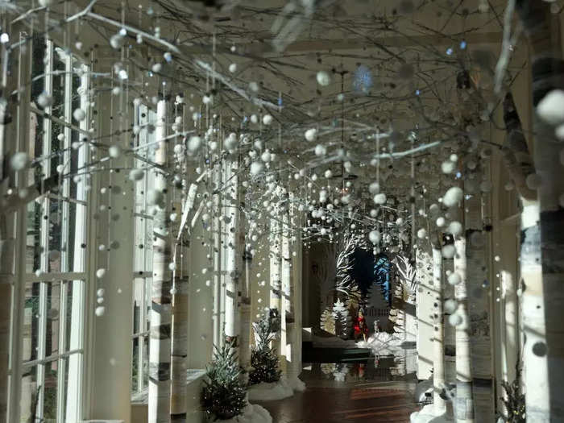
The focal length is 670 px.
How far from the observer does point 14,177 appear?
12.9 ft

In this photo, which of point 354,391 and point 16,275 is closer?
point 16,275

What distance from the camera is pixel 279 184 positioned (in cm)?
1002

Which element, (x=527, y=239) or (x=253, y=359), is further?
(x=253, y=359)

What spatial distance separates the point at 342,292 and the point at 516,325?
1753 centimetres

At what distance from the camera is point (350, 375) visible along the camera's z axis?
50.8 ft

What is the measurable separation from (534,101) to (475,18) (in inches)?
156

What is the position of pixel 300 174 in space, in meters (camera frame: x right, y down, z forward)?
(0.12, -0.24, 4.39)

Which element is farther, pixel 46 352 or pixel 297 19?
pixel 46 352

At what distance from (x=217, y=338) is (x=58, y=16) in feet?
28.1

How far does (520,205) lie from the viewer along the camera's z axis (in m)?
5.14

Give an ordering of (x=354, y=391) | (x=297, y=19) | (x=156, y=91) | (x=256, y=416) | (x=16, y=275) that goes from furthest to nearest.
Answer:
(x=354, y=391) > (x=256, y=416) > (x=156, y=91) > (x=16, y=275) > (x=297, y=19)

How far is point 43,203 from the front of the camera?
5.67 metres

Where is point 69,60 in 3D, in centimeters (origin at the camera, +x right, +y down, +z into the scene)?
(-196, -140, 623)

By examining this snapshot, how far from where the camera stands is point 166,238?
637 centimetres

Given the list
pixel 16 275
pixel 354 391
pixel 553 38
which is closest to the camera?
pixel 553 38

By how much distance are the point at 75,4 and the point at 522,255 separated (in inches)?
151

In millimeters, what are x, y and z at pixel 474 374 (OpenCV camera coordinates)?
(1575, 1334, 5523)

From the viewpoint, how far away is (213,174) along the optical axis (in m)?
8.76

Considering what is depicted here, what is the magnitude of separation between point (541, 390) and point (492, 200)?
6044 millimetres

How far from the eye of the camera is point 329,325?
23984mm

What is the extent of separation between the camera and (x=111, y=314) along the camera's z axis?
22.5 feet

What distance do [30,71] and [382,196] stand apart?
3.06 meters
